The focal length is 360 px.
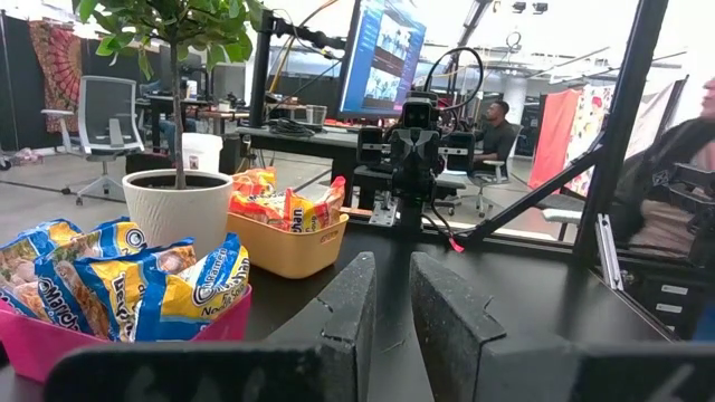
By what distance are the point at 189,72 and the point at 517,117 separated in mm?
4128

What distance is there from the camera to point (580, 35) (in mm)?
4315

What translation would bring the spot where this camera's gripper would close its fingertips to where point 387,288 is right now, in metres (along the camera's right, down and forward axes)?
(0.029, 0.105, 0.423)

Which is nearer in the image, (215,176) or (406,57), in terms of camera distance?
(215,176)

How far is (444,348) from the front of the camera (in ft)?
0.250

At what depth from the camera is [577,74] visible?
14.745ft

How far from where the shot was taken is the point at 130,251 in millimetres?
338

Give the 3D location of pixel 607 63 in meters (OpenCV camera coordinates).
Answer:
(3.000, -1.721, 4.356)

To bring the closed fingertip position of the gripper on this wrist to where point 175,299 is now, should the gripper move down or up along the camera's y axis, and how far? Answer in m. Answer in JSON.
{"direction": "down", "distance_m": 0.054}

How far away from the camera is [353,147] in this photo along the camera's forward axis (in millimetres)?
1163

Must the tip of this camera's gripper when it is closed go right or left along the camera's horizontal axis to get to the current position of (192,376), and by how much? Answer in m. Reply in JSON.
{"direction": "left", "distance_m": 0.027}

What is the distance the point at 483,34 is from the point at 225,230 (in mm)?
4928

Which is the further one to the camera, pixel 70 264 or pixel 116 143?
pixel 116 143

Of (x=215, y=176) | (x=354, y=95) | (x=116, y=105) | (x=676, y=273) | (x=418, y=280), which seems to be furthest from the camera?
(x=116, y=105)

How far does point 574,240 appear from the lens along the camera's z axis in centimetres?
73.6

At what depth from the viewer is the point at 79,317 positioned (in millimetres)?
285

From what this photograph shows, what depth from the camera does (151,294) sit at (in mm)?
276

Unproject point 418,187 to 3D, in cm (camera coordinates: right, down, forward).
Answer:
(11.6, -3.5, 73.1)

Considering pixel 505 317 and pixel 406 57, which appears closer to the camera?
pixel 505 317

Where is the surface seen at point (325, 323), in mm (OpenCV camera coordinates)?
(-6, 21, 64)

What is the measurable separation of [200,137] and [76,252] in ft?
12.845

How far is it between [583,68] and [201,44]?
5200 mm

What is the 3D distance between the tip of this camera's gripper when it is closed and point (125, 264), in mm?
265

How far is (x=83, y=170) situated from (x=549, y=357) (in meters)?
5.301

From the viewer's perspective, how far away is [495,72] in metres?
4.681

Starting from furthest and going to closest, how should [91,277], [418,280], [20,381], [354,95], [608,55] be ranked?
1. [608,55]
2. [354,95]
3. [20,381]
4. [91,277]
5. [418,280]

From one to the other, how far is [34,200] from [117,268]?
388.8 cm
